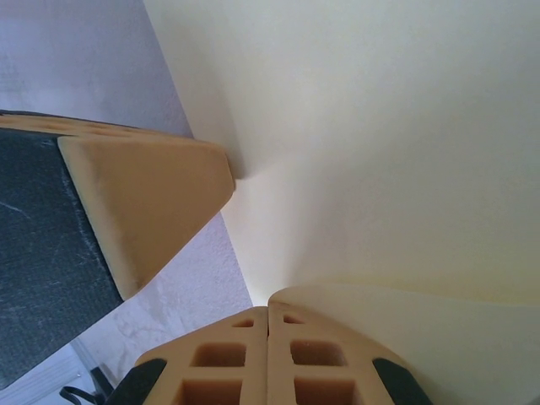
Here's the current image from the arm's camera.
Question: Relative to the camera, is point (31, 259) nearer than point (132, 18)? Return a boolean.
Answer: true

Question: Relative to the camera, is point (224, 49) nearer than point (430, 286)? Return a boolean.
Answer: false

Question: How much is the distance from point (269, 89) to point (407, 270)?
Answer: ~0.052 m

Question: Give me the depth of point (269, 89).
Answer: 0.080 m.

